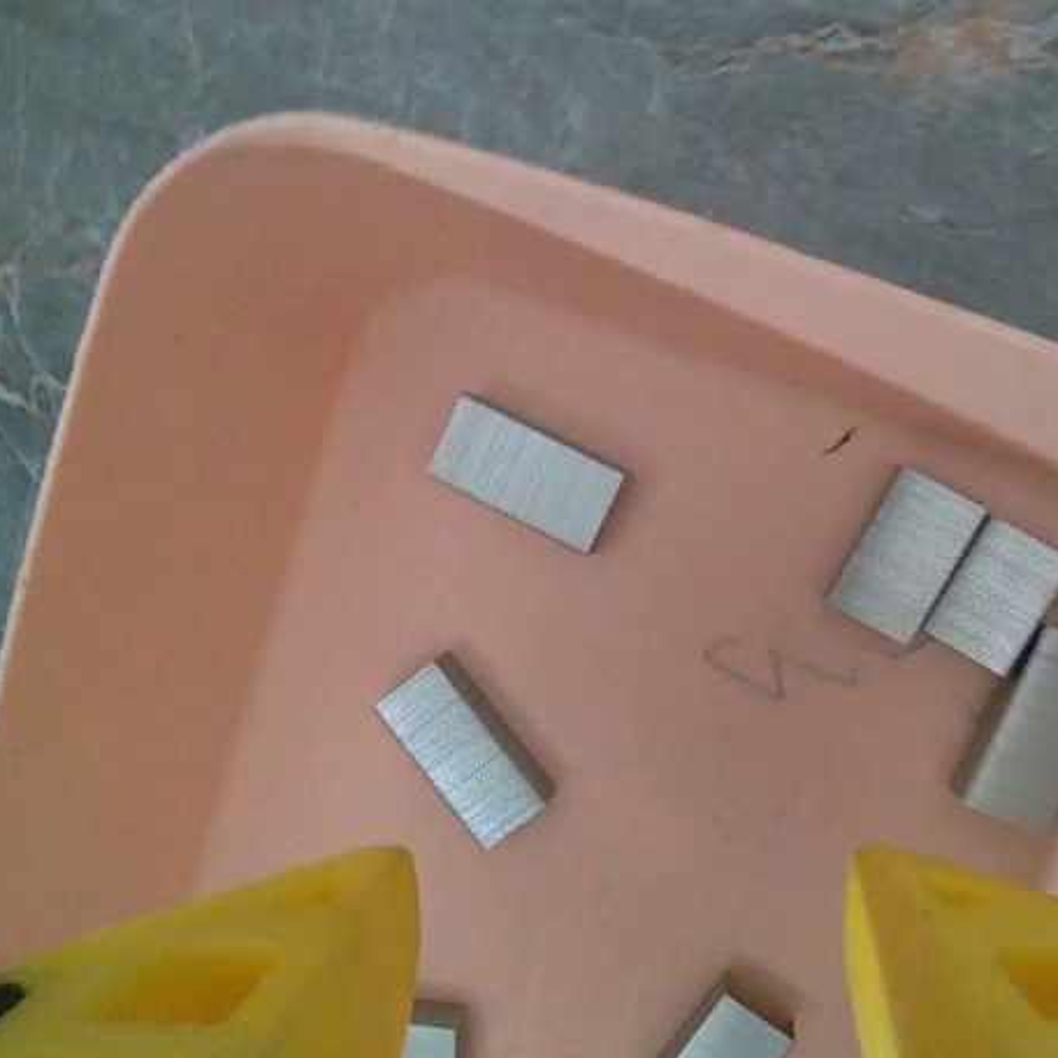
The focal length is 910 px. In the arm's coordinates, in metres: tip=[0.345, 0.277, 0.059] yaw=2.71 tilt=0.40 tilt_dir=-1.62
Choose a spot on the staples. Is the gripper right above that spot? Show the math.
Staples: at (460, 748)
Spot straight below the gripper: (672, 771)
Gap right in the picture: about -0.030 m
Gap up in the picture: about 0.004 m
Picture right, in the arm's axes = (cos(yaw), sin(yaw)) = (cos(2.71), sin(2.71)) = (-0.908, 0.418)
Picture up, in the arm's axes = (-sin(yaw), cos(yaw)) = (-0.418, -0.908)
Move = gap right * picture right + gap up * picture up = -0.030 * (-0.908, 0.418) + 0.004 * (-0.418, -0.908) = (0.026, -0.016) m
New position = tip + move = (0.345, 0.277) + (0.026, -0.016) = (0.371, 0.261) m
Length of the move = sqrt(0.026^2 + (-0.016)^2) = 0.031 m
Lined up (within 0.02 m)? 0.031 >= 0.02, so no
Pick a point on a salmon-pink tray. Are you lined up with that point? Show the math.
Salmon-pink tray: at (156, 372)
Spot straight below the gripper: (672, 771)
Gap right in the picture: about -0.056 m
Gap up in the picture: about 0.055 m
Picture right, in the arm's axes = (cos(yaw), sin(yaw)) = (cos(2.71), sin(2.71)) = (-0.908, 0.418)
Picture up, in the arm's axes = (-sin(yaw), cos(yaw)) = (-0.418, -0.908)
Move = gap right * picture right + gap up * picture up = -0.056 * (-0.908, 0.418) + 0.055 * (-0.418, -0.908) = (0.028, -0.073) m
New position = tip + move = (0.345, 0.277) + (0.028, -0.073) = (0.373, 0.204) m
Length of the move = sqrt(0.028^2 + (-0.073)^2) = 0.078 m
Lined up (within 0.02 m)? 0.078 >= 0.02, so no
